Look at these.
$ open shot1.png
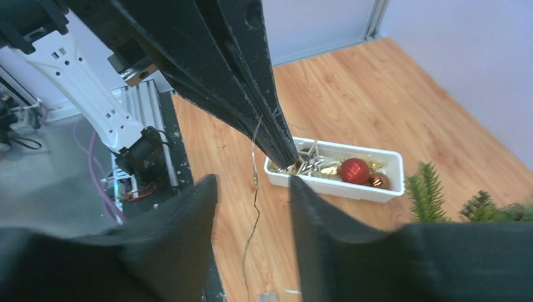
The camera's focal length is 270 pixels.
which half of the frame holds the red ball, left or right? right
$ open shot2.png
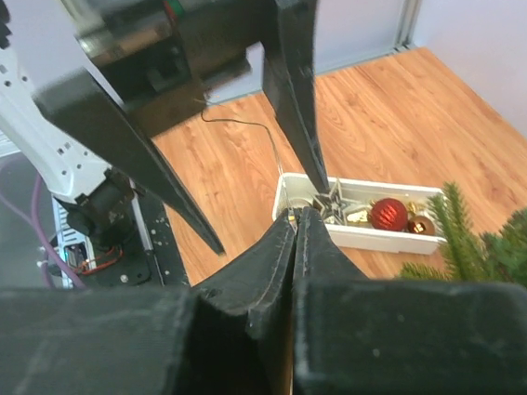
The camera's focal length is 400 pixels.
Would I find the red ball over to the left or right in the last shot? right
